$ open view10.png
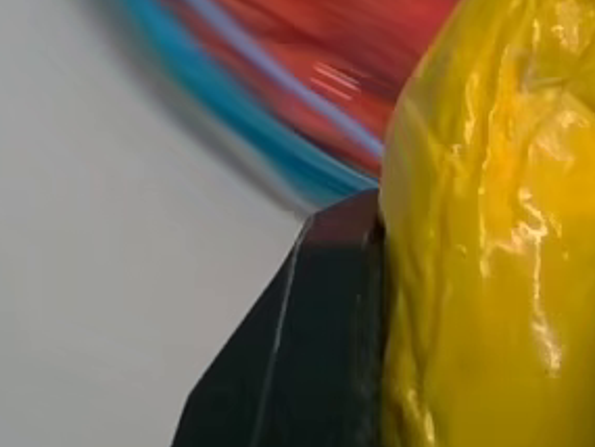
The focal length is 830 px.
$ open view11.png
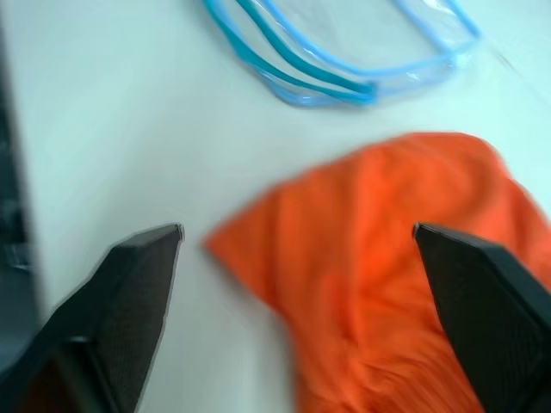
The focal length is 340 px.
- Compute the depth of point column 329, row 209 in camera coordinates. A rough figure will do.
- 0.18 meters
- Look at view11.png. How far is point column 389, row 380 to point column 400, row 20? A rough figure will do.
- 0.31 meters
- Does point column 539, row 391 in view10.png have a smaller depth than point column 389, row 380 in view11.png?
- Yes
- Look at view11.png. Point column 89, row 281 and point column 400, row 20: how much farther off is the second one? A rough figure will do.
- 0.25 meters
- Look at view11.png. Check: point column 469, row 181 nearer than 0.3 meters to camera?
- Yes
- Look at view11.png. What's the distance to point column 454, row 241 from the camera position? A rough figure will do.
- 0.08 meters
